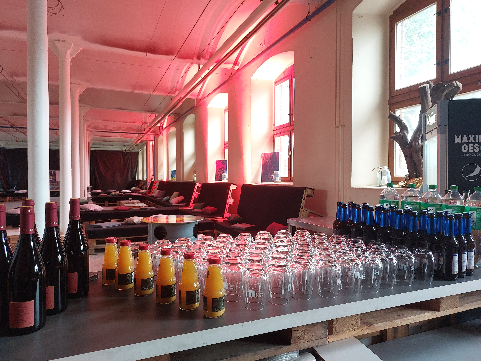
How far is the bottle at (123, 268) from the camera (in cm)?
108.8
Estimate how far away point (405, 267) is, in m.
1.129
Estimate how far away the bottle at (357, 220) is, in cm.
162.5
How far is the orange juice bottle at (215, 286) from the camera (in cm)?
90.3
